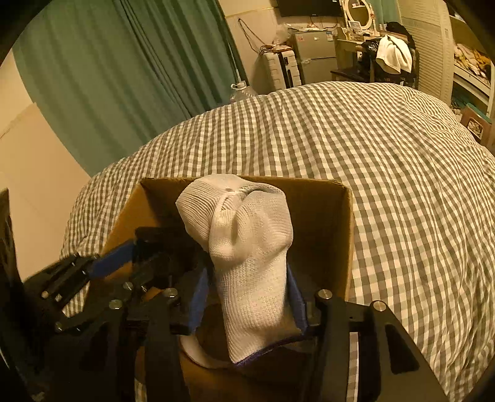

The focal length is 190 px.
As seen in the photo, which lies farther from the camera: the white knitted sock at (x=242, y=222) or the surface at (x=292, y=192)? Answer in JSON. {"estimate": "surface at (x=292, y=192)"}
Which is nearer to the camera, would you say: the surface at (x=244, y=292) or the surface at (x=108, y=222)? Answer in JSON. {"estimate": "surface at (x=244, y=292)"}
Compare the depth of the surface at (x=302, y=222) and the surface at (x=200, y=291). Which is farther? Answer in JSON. {"estimate": "surface at (x=302, y=222)"}
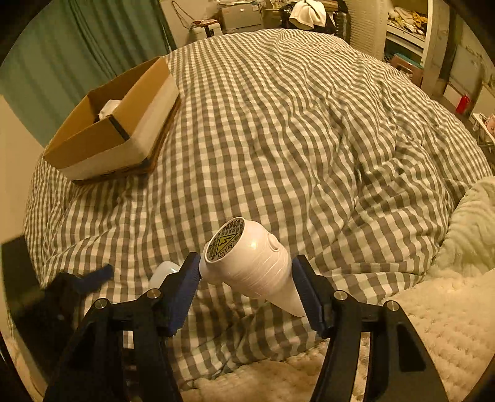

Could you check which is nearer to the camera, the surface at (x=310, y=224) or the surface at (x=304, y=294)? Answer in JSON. {"estimate": "surface at (x=304, y=294)"}
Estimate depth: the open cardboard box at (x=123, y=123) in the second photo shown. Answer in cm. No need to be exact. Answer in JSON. {"estimate_cm": 18}
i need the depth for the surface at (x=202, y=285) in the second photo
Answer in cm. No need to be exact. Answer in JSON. {"estimate_cm": 20}
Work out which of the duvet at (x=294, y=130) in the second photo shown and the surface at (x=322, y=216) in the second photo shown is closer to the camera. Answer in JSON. {"estimate": "surface at (x=322, y=216) in the second photo shown"}
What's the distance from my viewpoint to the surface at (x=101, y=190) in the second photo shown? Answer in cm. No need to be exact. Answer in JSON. {"estimate_cm": 25}
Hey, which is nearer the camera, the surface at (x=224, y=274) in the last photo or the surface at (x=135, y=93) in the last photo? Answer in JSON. {"estimate": "surface at (x=224, y=274) in the last photo"}
